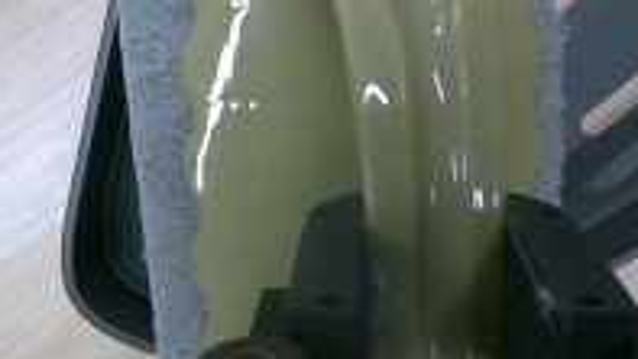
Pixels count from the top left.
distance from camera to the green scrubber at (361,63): 9.2 centimeters
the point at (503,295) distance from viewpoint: 9.8 centimeters
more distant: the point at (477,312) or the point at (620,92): The point at (620,92)
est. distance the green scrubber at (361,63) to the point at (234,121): 2.7 centimeters
